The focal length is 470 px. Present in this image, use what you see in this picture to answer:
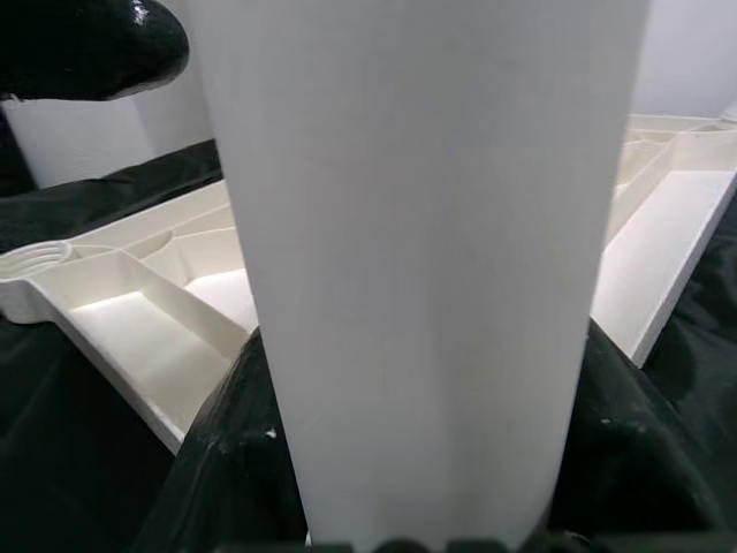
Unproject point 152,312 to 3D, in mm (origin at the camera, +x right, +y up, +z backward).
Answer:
(-109, -21, -232)

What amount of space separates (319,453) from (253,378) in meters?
0.015

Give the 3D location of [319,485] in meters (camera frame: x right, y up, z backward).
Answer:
(-0.007, -0.028, -0.060)

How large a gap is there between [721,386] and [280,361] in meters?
0.210

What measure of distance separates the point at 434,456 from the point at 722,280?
268 mm

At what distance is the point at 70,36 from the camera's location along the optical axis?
0.092 meters

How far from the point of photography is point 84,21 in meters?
0.091

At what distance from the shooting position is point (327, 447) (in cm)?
5.7

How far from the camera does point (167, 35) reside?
0.097m

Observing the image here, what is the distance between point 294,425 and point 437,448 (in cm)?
1.8

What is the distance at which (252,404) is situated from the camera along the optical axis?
6.1 centimetres

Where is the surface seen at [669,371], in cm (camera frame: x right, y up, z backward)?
(12.9, -4.3, -19.8)

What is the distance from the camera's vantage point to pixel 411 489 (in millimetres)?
57

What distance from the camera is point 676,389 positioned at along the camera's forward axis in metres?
0.189

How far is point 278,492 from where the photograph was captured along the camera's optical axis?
0.200 feet

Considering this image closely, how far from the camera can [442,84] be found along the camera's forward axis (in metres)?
0.043

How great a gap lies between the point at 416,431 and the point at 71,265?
0.246m
